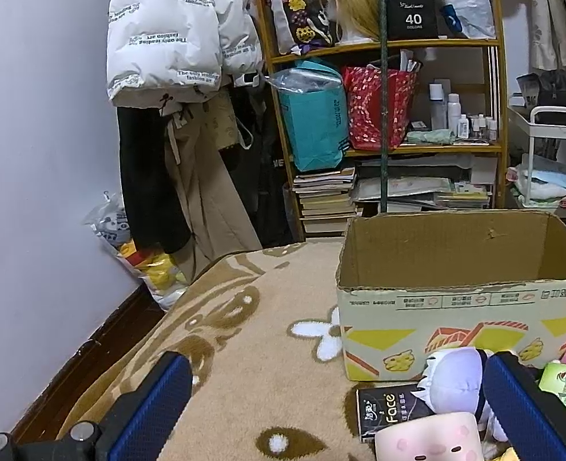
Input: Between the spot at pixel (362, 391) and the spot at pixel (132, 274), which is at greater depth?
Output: spot at pixel (132, 274)
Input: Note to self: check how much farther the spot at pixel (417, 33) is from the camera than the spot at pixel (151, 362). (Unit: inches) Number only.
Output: 16.7
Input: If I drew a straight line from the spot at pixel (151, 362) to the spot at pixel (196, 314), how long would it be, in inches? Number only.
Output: 4.6
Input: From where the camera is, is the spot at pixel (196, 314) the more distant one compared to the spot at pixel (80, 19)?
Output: no
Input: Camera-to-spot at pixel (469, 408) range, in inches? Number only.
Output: 8.8
